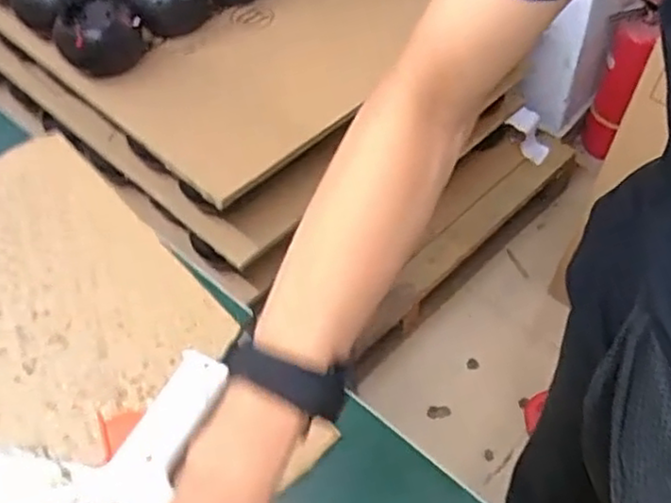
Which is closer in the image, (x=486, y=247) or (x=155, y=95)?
(x=155, y=95)

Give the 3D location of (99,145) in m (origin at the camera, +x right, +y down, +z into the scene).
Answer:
(-0.380, -0.174, 1.174)

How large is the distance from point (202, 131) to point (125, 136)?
12.0 centimetres

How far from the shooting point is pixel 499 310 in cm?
152.1

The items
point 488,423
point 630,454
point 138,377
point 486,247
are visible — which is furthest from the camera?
point 486,247

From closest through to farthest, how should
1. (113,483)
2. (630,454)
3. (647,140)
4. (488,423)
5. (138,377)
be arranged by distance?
1. (630,454)
2. (113,483)
3. (138,377)
4. (647,140)
5. (488,423)

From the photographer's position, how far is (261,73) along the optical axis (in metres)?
1.225

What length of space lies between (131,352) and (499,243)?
41.29 inches

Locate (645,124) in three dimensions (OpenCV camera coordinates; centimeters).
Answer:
(53.3, -21.9, 113.6)

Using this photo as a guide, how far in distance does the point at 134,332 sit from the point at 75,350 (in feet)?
0.171

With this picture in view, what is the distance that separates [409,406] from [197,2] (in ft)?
2.768

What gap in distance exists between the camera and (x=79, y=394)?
63.3 cm

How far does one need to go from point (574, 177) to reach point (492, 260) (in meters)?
0.334

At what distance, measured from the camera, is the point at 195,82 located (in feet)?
3.913

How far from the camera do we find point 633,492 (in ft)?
1.221

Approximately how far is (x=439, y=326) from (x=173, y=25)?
0.791m

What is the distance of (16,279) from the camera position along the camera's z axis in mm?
706

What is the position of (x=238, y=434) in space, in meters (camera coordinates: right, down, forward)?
(-0.051, 0.097, 0.382)

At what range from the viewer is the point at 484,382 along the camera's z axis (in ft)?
4.699

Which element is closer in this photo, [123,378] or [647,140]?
[123,378]

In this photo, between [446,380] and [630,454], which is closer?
[630,454]

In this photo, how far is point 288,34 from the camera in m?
1.239

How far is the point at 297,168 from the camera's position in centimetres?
109.1
